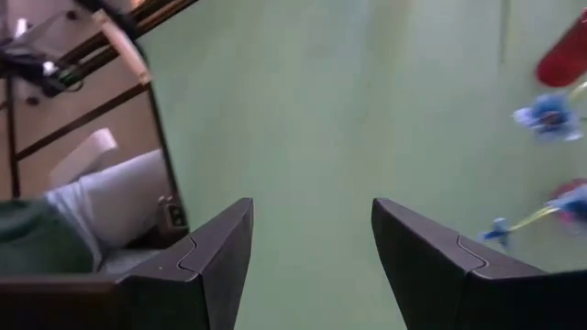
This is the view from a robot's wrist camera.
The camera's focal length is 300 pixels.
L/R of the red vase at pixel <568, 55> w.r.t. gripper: right
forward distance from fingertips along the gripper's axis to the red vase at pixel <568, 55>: 276 millimetres
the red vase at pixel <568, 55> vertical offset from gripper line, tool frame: 52 millimetres up
